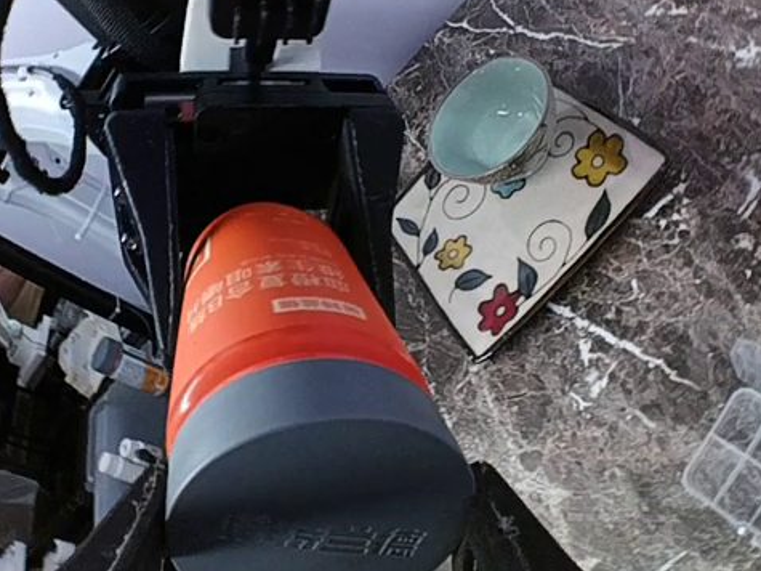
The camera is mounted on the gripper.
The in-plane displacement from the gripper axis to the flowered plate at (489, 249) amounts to 5.5 inches right and 4.9 inches down.
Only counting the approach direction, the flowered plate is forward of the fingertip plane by 12.5 inches.
